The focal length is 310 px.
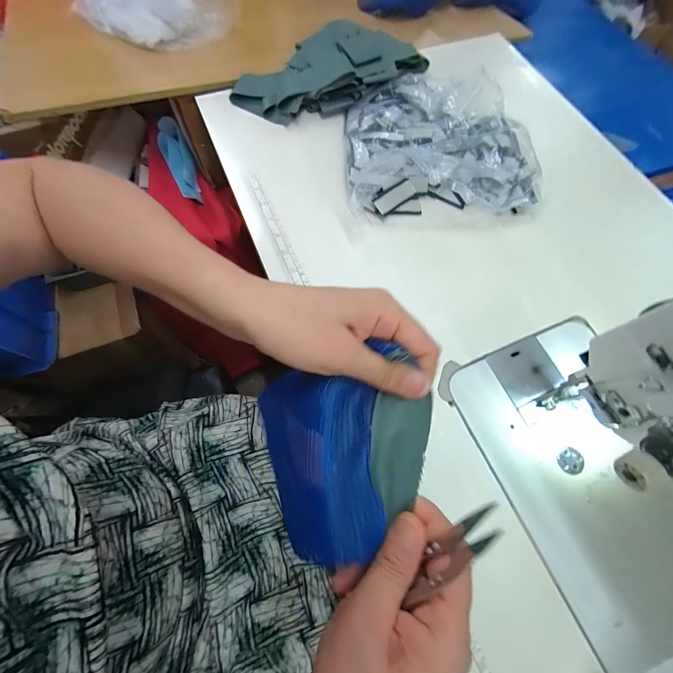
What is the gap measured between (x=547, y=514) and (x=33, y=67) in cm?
97.4

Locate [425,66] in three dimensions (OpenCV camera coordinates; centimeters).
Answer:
(13.3, -40.5, 46.8)

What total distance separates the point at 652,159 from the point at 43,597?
1003mm

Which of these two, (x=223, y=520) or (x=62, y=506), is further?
(x=223, y=520)

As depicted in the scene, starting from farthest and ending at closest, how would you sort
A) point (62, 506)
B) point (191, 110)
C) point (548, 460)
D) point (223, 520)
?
1. point (191, 110)
2. point (223, 520)
3. point (548, 460)
4. point (62, 506)

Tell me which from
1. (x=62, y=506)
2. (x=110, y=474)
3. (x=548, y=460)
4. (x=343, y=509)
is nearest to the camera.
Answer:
(x=343, y=509)

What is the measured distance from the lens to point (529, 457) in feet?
0.951

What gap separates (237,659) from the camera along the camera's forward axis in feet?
1.133

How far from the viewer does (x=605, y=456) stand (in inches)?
11.41

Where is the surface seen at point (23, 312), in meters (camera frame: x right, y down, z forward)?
(-0.477, -0.036, 0.475)

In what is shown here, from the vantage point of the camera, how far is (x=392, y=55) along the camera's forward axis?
17.64 inches

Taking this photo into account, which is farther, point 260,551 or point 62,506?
point 260,551

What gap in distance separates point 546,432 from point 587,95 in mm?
720

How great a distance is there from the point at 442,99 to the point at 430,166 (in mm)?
119

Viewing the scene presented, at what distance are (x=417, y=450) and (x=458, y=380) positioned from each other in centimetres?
14.5

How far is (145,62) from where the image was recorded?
49.6cm

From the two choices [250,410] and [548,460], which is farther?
[250,410]

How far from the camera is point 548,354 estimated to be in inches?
13.03

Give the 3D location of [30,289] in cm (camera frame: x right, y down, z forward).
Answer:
(-48.1, -7.4, 49.0)

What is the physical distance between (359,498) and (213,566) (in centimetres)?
27.5

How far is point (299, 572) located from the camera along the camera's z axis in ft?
1.234

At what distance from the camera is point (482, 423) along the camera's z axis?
29.8 cm

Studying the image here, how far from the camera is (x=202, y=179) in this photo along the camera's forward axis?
0.584 meters
